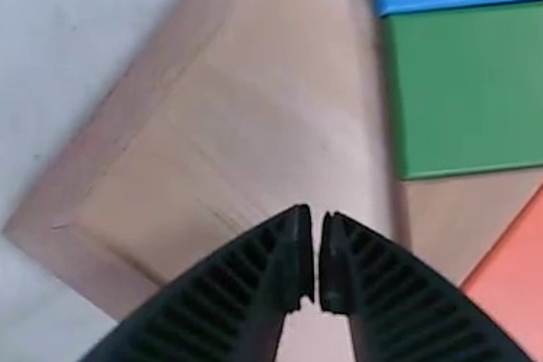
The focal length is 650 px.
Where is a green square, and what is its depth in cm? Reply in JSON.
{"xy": [471, 70], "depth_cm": 13.9}
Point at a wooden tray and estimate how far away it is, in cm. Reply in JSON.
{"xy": [246, 113], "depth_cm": 14.4}
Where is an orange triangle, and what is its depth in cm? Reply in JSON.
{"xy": [520, 283], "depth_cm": 14.1}
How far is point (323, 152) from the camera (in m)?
0.145
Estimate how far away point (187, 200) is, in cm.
14.4
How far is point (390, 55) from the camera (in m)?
0.141
